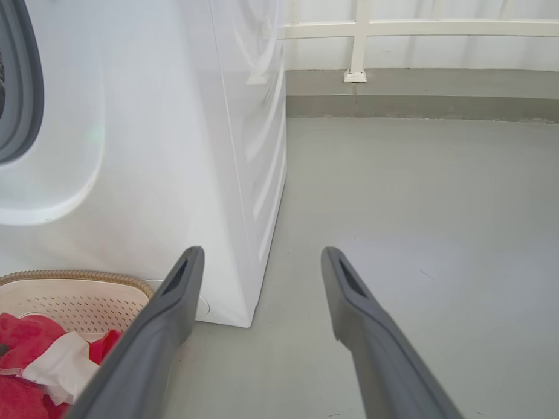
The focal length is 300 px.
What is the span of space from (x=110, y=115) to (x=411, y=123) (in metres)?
0.85

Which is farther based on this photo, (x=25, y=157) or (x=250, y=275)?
(x=250, y=275)

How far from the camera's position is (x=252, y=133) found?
334mm

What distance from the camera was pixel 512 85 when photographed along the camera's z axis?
92.6 centimetres

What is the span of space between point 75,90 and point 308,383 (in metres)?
0.42

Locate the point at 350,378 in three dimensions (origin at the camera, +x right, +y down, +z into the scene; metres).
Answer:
(0.092, 0.221, 0.398)

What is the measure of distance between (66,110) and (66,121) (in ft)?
0.04

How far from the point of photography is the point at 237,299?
1.189ft

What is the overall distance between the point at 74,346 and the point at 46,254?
145mm

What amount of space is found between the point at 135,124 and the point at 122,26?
0.213 feet

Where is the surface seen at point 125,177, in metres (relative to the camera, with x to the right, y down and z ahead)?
(-0.133, -0.027, 0.245)

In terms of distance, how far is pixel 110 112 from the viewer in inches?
8.03

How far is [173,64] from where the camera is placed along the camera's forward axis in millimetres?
174

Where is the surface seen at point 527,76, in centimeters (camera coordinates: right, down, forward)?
(76.5, -41.0, 95.7)

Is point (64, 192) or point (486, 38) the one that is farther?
point (486, 38)

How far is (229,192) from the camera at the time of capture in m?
0.27

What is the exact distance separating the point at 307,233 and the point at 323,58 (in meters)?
0.67

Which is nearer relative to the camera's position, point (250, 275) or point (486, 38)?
point (250, 275)

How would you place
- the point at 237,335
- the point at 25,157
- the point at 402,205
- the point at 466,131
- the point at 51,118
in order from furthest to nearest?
the point at 466,131 → the point at 402,205 → the point at 237,335 → the point at 25,157 → the point at 51,118

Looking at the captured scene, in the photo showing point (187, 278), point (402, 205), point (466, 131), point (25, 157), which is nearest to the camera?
point (187, 278)

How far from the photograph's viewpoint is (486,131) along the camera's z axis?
2.762ft

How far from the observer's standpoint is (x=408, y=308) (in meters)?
0.47

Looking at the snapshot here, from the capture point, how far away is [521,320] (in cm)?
45.3
